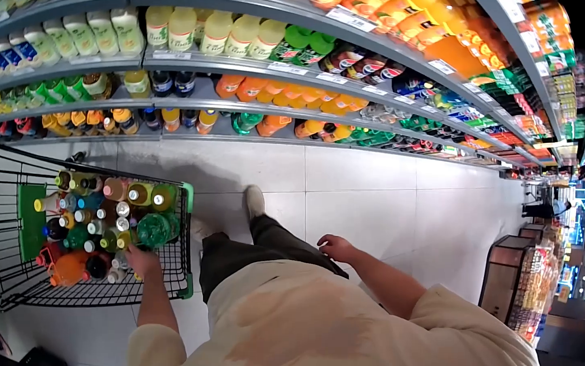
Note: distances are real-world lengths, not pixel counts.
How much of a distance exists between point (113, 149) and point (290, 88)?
1.01 meters

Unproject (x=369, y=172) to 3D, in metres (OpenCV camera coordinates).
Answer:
(0.584, -0.081, 1.844)

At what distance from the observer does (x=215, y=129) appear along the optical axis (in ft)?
4.25

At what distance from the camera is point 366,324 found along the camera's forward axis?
0.856 ft

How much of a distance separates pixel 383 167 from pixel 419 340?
181.8cm

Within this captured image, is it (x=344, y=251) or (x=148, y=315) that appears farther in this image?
(x=344, y=251)

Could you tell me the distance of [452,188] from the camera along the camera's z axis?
2.31 metres

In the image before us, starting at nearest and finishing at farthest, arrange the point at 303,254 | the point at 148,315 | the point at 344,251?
the point at 148,315 → the point at 344,251 → the point at 303,254

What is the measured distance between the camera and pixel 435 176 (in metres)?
2.19

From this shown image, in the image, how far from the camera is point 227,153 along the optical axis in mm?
1398

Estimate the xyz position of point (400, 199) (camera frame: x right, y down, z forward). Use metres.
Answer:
(0.920, 0.141, 1.995)

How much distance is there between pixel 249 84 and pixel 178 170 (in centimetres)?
75.9

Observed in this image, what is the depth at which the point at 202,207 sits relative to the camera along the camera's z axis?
1.39 metres

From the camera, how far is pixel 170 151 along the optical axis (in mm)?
1281

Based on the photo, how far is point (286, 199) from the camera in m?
1.80

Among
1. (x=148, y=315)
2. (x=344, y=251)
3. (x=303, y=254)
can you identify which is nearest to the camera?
(x=148, y=315)

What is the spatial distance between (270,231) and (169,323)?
0.66 metres

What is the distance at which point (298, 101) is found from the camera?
99.1cm

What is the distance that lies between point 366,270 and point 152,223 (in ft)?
1.98

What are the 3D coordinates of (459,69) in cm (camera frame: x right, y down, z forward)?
(63.6, -44.7, 73.0)

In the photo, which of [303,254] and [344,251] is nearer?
[344,251]

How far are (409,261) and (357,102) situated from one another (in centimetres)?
168.3
